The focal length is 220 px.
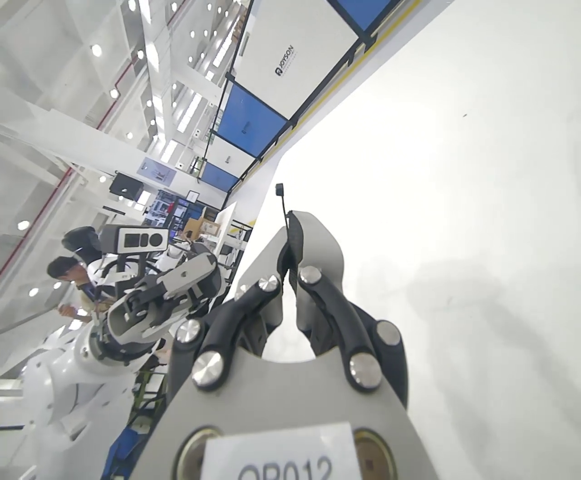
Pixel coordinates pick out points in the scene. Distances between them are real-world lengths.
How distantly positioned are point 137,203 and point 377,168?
652.0 centimetres

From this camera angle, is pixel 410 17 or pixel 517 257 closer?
pixel 517 257

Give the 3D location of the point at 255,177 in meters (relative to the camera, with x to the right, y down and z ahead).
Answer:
(-0.713, -1.004, 3.914)

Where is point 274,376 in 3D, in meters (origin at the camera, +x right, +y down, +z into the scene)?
(-0.005, 0.040, 0.055)

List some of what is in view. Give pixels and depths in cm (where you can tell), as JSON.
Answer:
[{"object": "zip tie", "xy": [279, 190]}, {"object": "table", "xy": [455, 181], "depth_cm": 18.5}]

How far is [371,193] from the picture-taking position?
27.0 cm

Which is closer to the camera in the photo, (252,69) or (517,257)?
(517,257)

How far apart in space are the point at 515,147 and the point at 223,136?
14.239 feet

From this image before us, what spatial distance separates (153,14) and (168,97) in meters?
1.408

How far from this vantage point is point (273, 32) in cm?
208.5

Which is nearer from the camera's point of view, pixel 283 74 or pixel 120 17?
pixel 283 74

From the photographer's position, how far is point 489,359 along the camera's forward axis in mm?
124

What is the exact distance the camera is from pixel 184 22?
4.425m

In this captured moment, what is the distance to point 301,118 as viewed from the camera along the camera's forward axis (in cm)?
283.9

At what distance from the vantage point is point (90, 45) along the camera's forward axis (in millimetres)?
3806

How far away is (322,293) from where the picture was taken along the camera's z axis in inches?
2.98

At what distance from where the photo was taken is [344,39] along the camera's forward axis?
2.000 metres

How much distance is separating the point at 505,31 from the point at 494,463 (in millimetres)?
346
